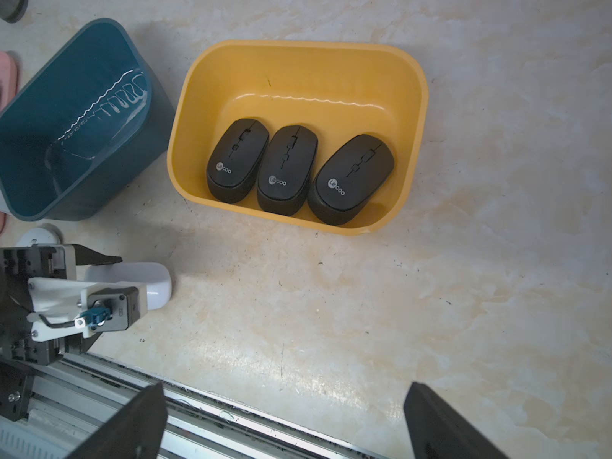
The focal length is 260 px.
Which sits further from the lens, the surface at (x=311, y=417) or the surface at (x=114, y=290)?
The surface at (x=311, y=417) is further away.

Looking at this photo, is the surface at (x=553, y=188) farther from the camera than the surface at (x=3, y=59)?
no

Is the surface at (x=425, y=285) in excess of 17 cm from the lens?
yes

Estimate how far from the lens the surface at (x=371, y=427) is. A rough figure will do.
About 26 cm from the camera.

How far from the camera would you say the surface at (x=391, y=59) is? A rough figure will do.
24 cm or so.

